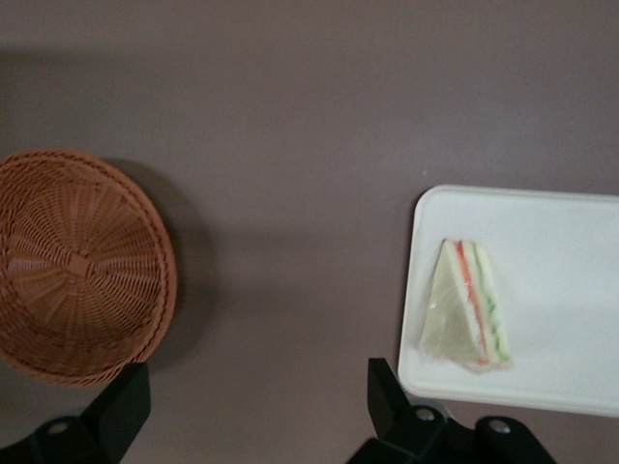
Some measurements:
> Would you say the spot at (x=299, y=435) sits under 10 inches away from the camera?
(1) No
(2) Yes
(1) No
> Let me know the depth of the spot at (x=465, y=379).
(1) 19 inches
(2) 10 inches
(1) 19 inches
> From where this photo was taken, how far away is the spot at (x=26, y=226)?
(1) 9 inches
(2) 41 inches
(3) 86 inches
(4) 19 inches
(4) 19 inches
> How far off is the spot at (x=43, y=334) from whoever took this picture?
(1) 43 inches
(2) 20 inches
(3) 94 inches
(2) 20 inches
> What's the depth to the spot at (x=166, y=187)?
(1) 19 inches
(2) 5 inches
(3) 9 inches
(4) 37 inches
(1) 19 inches
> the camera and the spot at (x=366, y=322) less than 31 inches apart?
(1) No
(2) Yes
(2) Yes
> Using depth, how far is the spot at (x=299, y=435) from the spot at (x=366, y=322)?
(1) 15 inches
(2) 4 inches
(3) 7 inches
(3) 7 inches
